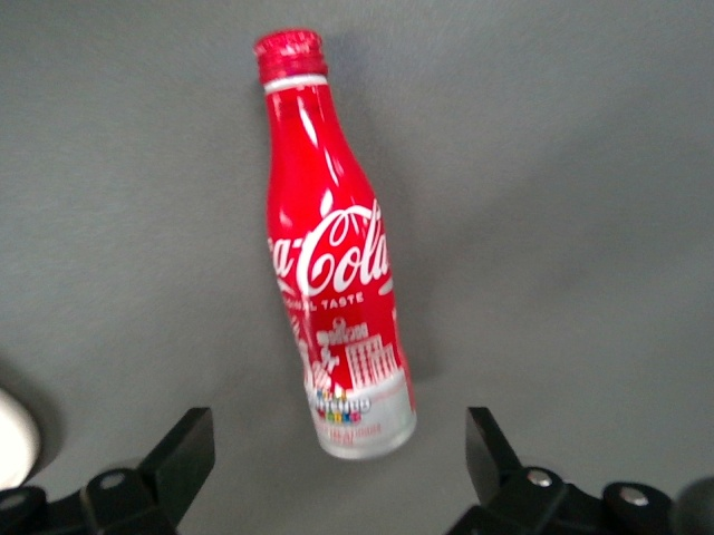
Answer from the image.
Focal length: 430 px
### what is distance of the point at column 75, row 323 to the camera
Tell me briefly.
About 20.8 centimeters from the camera.

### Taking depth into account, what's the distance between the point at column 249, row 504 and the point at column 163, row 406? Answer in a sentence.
I'd say 7.8 centimeters.

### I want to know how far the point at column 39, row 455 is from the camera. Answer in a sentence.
It's roughly 22.0 centimeters from the lens.

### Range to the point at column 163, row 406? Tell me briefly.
22.3 centimeters, roughly.

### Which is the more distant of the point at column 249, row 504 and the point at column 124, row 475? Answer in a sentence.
The point at column 249, row 504 is the more distant one.

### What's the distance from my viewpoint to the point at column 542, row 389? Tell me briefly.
24.8 centimeters, roughly.

